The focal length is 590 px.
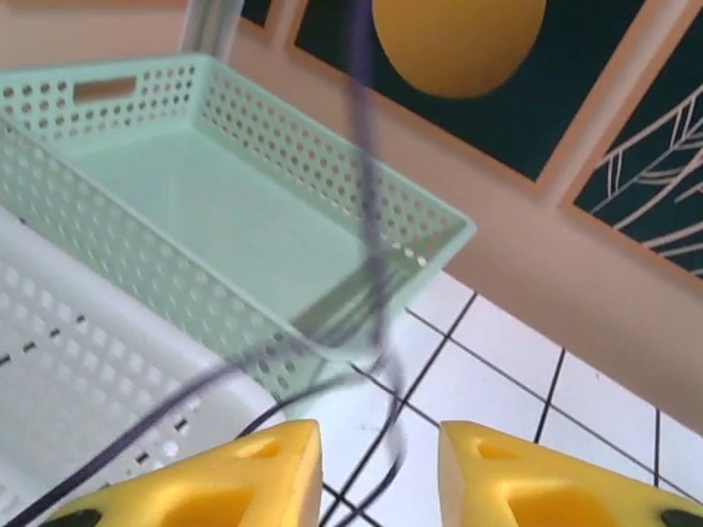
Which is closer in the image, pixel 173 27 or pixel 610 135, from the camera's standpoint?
pixel 610 135

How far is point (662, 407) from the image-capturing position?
0.60 meters

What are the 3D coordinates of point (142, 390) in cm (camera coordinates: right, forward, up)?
(-9.2, 26.5, -5.6)

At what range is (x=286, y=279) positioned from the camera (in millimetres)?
491

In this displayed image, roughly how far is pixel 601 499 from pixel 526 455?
11mm

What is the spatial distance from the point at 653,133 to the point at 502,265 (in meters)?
0.20

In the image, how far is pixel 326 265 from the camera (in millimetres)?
526

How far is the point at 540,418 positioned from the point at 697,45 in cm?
34.1

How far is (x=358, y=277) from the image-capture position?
0.53 m

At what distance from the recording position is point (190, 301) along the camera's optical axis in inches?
14.40

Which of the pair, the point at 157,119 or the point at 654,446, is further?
the point at 157,119

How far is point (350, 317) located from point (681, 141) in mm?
336

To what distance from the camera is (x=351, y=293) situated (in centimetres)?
50.8

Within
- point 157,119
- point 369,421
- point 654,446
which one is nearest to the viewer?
point 369,421

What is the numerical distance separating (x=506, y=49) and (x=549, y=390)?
320mm

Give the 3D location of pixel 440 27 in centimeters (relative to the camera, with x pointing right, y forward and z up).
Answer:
(8.9, 57.1, 23.6)

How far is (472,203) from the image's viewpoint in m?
0.62

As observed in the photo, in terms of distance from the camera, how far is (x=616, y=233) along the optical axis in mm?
564

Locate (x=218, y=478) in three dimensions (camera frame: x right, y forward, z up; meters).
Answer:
(-0.016, 0.073, -0.026)

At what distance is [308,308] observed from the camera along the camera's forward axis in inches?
18.60

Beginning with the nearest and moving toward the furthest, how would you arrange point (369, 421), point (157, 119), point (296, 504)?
point (296, 504) < point (369, 421) < point (157, 119)

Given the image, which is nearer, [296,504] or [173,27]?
[296,504]

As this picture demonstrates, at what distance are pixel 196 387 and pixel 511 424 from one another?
28.8 centimetres
